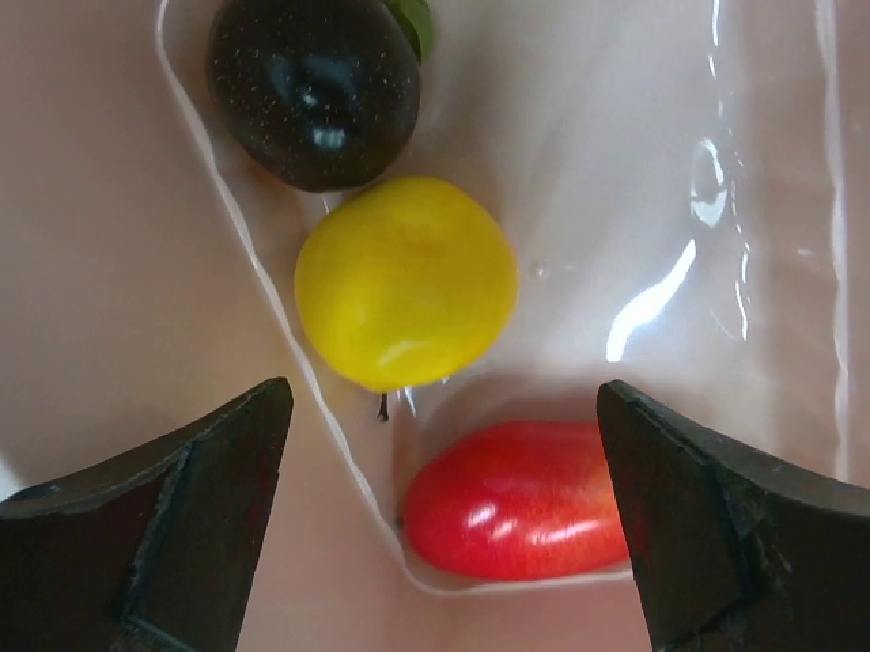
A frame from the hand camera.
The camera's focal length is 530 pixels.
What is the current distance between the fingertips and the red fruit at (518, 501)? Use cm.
7.5
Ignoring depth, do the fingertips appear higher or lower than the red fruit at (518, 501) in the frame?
higher
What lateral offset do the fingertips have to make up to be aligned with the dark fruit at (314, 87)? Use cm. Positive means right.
-3.6
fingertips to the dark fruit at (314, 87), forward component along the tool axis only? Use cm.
6.0
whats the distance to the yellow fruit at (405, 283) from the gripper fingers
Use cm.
3.5
